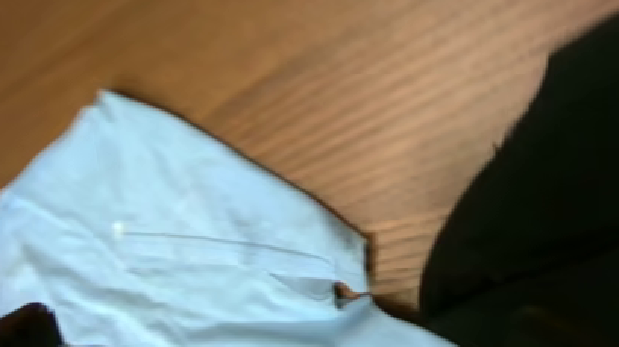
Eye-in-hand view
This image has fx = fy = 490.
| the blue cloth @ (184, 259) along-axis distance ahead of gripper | 0.23 m |
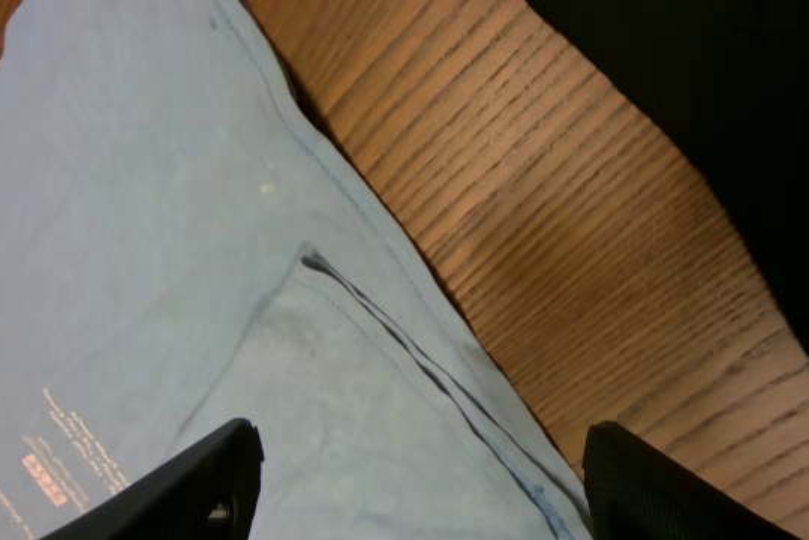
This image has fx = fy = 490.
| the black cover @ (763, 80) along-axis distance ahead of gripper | 0.08 m |
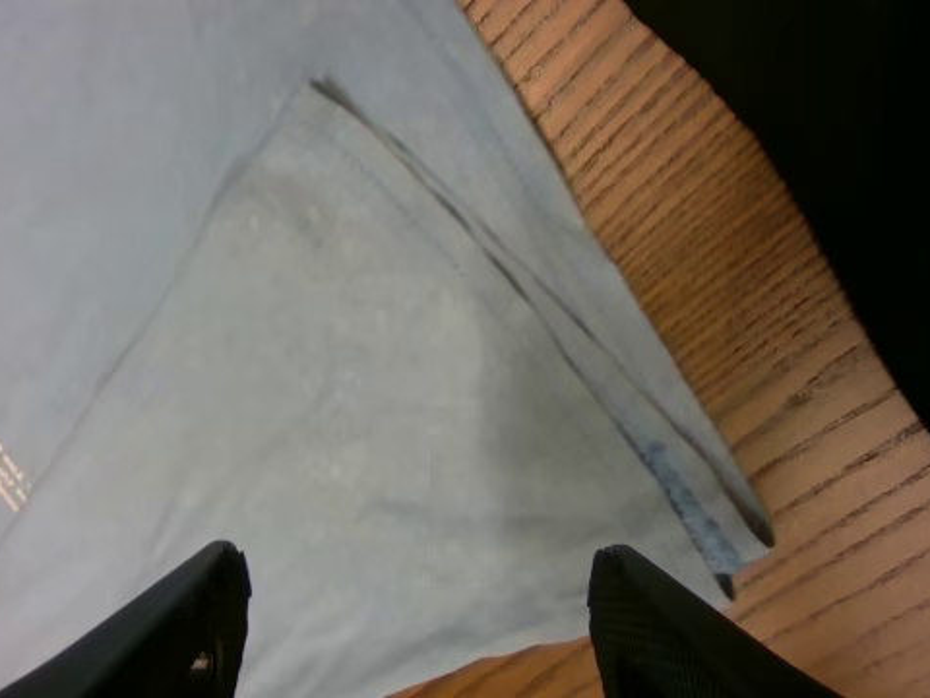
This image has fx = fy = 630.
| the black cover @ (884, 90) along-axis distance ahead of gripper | 0.07 m |
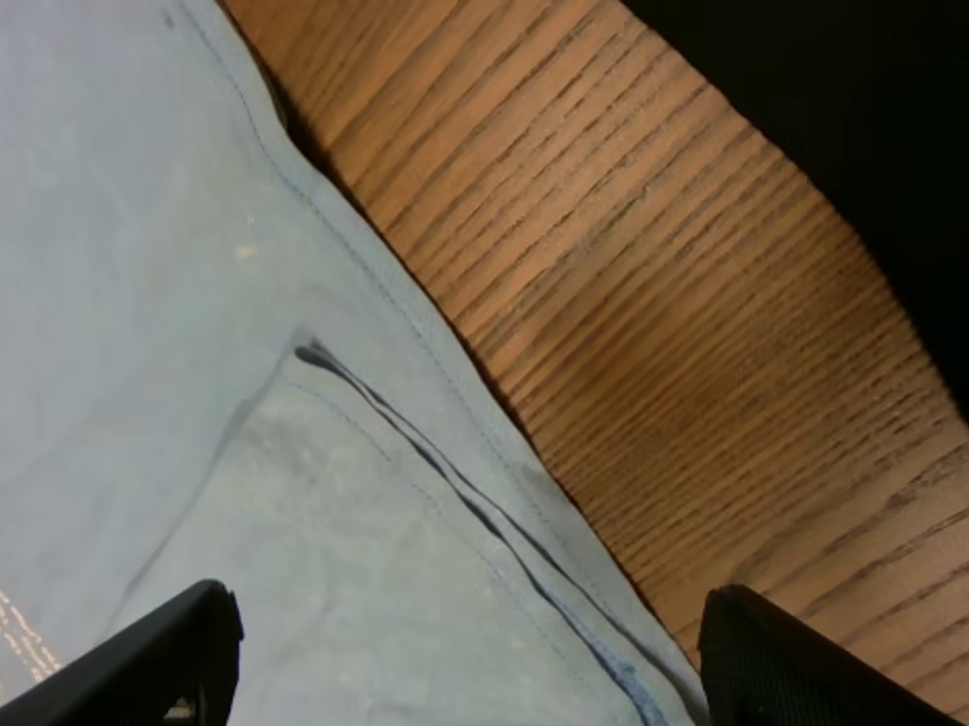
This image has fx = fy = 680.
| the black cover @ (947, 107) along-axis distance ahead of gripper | 0.08 m |
